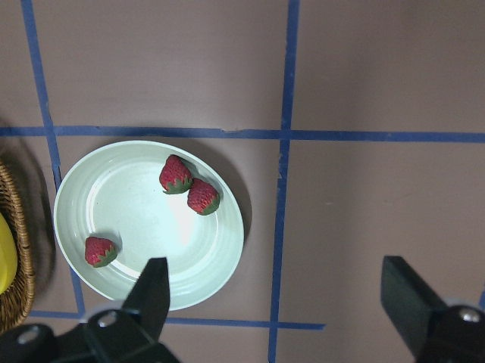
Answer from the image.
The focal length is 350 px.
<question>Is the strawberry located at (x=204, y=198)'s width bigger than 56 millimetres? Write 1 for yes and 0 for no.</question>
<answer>0</answer>
